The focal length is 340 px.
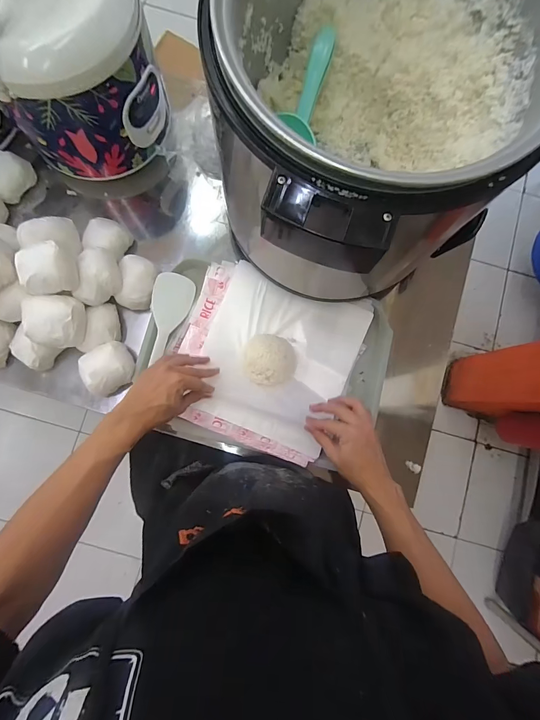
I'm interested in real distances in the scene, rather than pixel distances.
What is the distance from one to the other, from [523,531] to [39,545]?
1571 millimetres

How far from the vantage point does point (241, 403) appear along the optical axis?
579 mm

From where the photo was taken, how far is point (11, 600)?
1.040 feet

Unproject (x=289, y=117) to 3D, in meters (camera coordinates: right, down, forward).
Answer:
(0.026, -0.317, 0.442)

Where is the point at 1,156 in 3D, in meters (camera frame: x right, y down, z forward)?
(-0.457, -0.347, 0.574)

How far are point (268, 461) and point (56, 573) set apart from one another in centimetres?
32.8

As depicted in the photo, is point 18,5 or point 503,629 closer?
point 18,5

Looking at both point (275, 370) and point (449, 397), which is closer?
point (275, 370)

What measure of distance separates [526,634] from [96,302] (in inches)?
65.48

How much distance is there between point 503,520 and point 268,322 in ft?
4.577

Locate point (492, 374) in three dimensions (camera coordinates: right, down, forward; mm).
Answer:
(830, 54, 1259)

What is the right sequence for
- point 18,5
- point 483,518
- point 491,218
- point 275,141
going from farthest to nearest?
1. point 491,218
2. point 483,518
3. point 18,5
4. point 275,141

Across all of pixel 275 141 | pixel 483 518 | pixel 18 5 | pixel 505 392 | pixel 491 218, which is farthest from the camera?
pixel 491 218

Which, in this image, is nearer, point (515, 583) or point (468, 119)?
point (468, 119)

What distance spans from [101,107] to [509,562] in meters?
1.806

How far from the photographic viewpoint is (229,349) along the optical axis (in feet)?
1.915

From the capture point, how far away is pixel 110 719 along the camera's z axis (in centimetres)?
16.4

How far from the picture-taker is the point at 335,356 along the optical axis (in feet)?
1.930

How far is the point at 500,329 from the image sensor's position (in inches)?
62.56

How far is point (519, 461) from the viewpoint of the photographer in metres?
1.333

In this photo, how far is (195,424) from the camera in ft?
1.859

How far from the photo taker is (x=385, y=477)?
17.92 inches

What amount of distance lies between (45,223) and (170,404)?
0.359 meters
